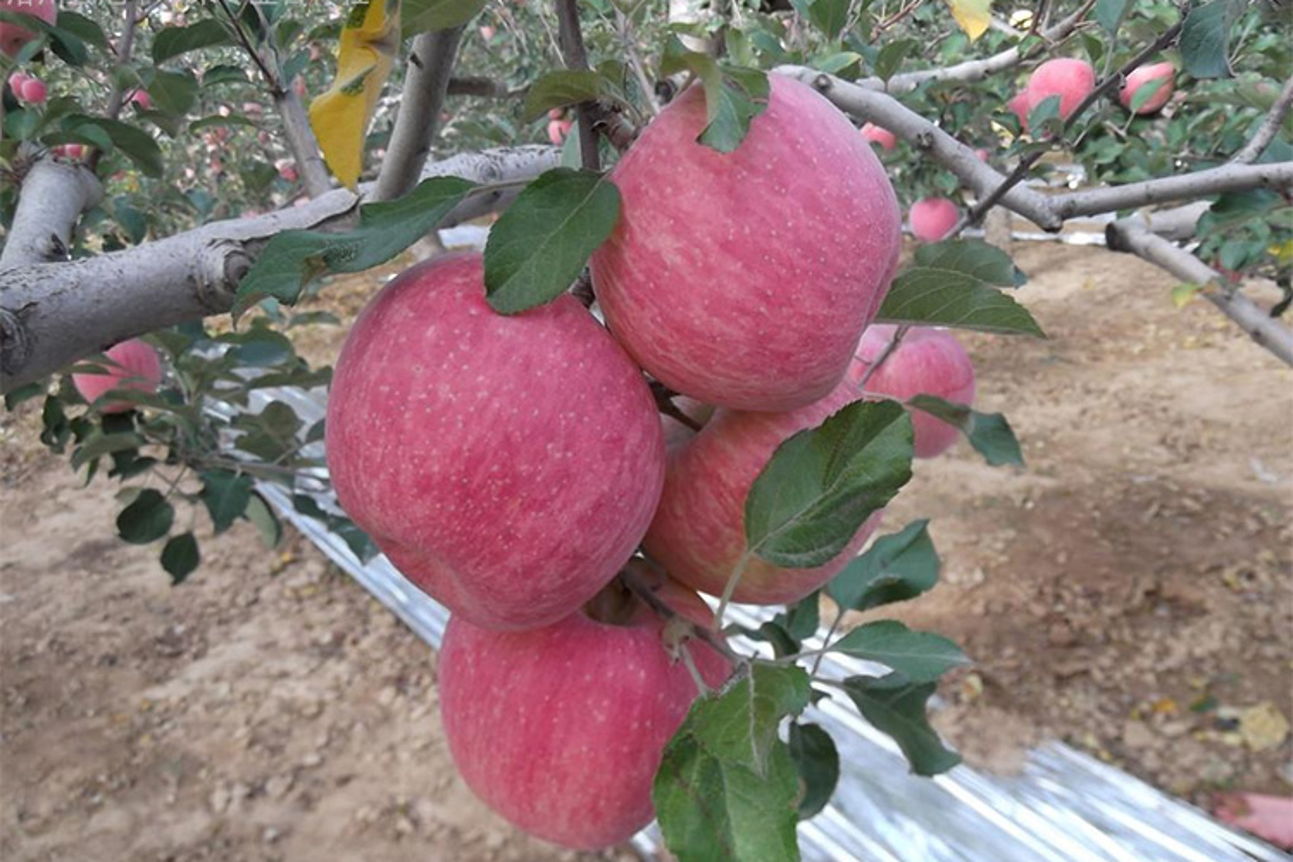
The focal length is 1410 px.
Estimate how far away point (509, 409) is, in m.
0.34
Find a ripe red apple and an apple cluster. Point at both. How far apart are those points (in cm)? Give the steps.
Ripe red apple: at (492, 447), depth ≈ 34.0 cm
Apple cluster: at (595, 461), depth ≈ 34.4 cm
Difference in the image plane ≈ 2.5 cm
Depth difference = 34.4 - 34.0 = 0.4 cm
Distance = √(difference in the image plane² + depth difference²) = √(2.5² + 0.4²) = 2.5 cm
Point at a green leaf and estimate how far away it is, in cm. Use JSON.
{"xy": [349, 245], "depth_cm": 33.1}
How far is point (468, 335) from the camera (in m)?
0.34
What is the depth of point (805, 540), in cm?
36.0
